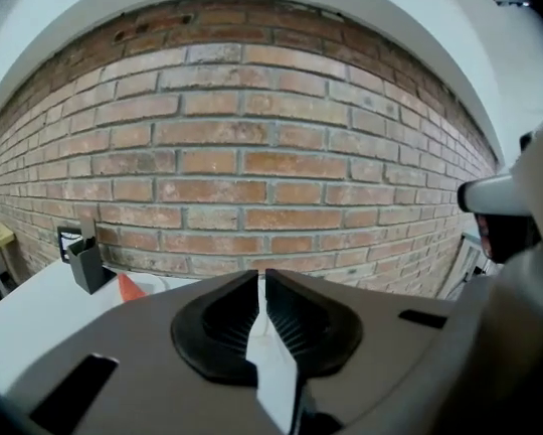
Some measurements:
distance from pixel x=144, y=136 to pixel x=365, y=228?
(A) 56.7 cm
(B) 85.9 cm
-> (A)
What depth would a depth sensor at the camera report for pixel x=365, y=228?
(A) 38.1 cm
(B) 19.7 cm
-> (A)
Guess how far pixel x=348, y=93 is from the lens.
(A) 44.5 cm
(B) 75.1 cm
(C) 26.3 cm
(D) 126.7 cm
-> (C)
